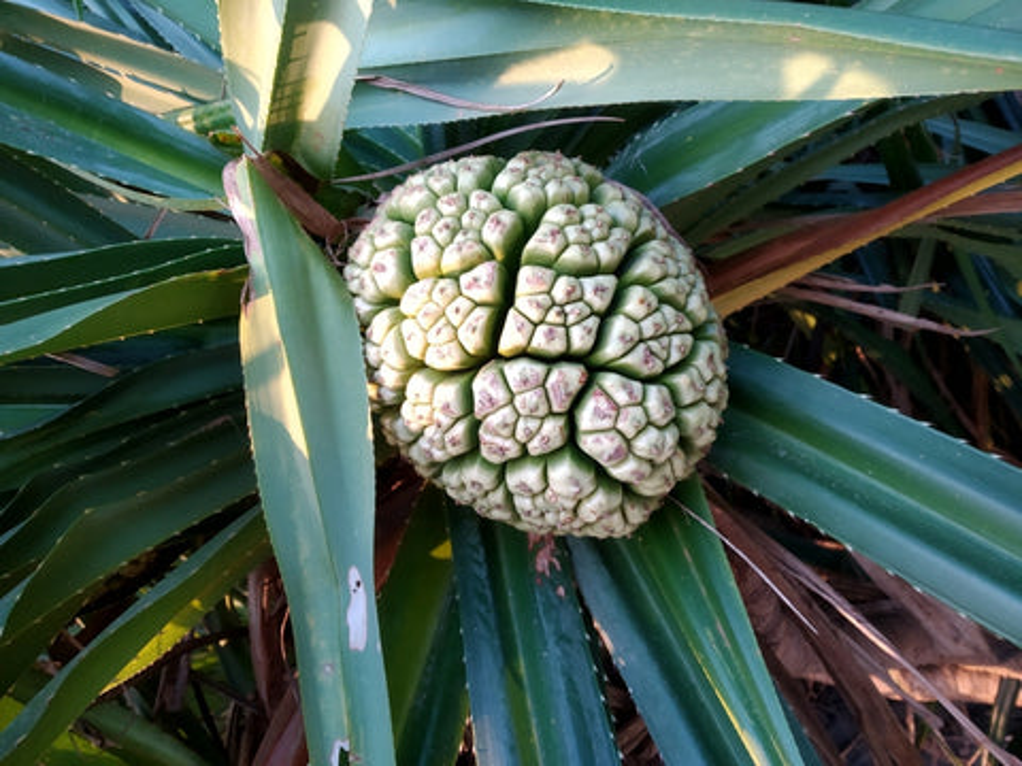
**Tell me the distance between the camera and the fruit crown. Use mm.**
The depth is 602 mm.

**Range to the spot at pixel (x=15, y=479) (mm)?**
Somewhere near 673 mm.

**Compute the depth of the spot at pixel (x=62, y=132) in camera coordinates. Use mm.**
The spot at pixel (x=62, y=132) sits about 684 mm away.

